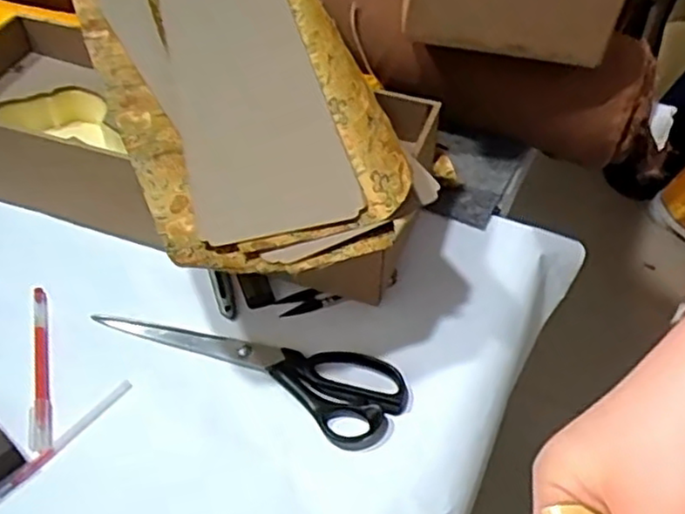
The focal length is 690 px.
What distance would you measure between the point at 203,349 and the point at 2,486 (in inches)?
6.29

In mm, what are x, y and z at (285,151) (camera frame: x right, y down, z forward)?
(-69, -127, 832)

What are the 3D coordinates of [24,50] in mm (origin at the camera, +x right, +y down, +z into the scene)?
(-319, -208, 695)

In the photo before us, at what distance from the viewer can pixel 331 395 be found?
501 mm

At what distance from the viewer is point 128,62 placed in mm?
625

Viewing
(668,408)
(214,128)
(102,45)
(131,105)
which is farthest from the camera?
(214,128)

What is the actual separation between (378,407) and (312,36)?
328 mm

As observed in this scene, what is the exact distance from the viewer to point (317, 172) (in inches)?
33.71

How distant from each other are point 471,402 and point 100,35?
0.471 m

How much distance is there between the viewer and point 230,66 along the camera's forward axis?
29.30 inches

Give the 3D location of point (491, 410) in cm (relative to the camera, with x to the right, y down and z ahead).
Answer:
(11.3, 11.6, 52.2)

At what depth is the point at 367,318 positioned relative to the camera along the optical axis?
554 millimetres

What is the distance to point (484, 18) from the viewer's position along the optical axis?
21.41 inches

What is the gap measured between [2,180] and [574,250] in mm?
534

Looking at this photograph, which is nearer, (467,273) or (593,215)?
(467,273)

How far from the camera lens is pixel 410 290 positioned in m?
0.572

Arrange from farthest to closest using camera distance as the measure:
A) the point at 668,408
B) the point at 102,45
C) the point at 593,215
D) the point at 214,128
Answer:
1. the point at 593,215
2. the point at 214,128
3. the point at 102,45
4. the point at 668,408

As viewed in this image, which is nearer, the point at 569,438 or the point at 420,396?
the point at 569,438

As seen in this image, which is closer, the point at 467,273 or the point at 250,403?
the point at 250,403

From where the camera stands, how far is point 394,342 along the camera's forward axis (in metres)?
0.540

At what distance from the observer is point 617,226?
164.3 centimetres

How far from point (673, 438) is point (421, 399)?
0.942 feet

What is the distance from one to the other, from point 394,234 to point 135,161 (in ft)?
0.683
